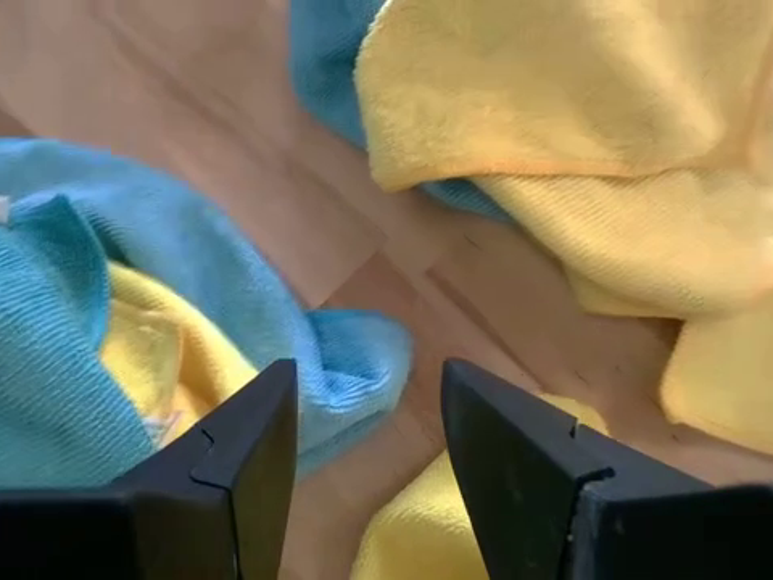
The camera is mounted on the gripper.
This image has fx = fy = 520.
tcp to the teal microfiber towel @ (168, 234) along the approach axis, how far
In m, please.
Still 0.120 m.

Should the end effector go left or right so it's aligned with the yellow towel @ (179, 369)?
Left, as far as I can tell.

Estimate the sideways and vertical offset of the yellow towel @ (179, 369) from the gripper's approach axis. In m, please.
Aligning the claw with the yellow towel @ (179, 369) in the gripper's own frame takes 0.065 m to the left and 0.039 m down.

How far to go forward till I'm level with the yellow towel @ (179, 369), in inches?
2.9 in along the approach axis.

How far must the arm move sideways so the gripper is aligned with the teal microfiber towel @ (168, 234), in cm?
For the teal microfiber towel @ (168, 234): 7.9 cm to the left.

